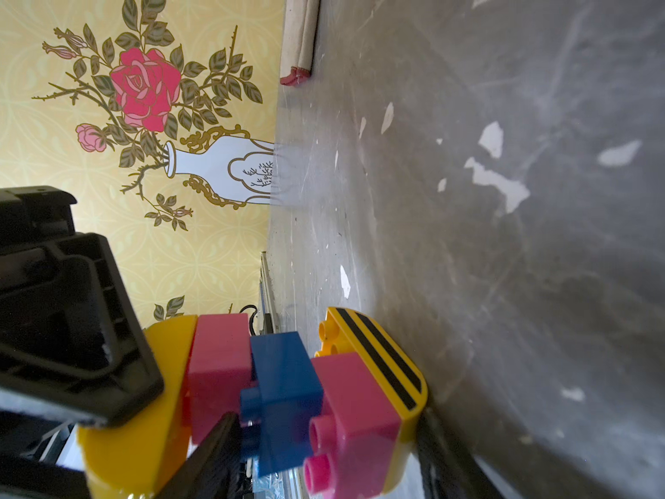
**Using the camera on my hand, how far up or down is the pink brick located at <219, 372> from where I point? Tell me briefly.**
Should be 1.9 cm up.

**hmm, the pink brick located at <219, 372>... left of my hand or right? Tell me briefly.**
Left, judging by the image.

